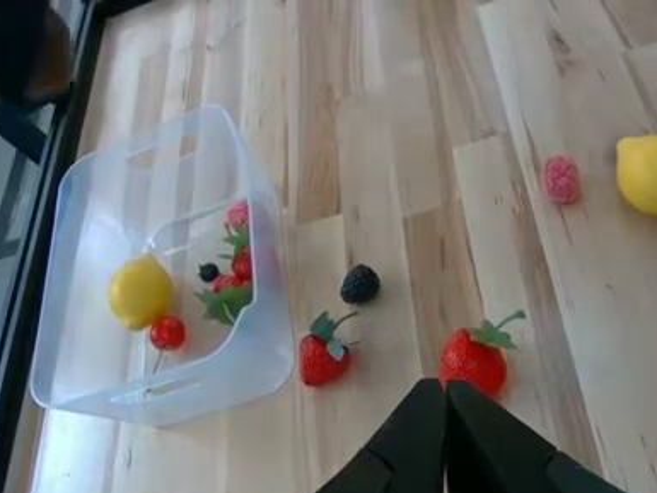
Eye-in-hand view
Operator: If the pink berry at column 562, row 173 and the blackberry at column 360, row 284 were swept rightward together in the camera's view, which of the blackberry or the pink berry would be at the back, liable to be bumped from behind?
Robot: the blackberry
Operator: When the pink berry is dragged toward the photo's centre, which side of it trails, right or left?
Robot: right
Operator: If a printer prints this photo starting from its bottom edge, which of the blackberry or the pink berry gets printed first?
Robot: the blackberry
